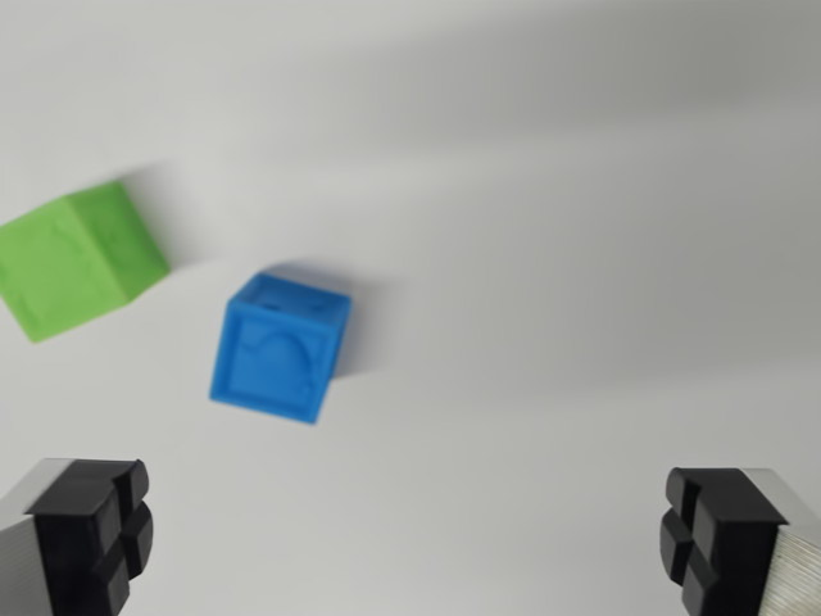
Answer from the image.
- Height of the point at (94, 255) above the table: 51mm.
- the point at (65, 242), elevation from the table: 51mm.
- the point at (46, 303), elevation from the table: 51mm.
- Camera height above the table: 343mm.
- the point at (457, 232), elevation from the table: 0mm.
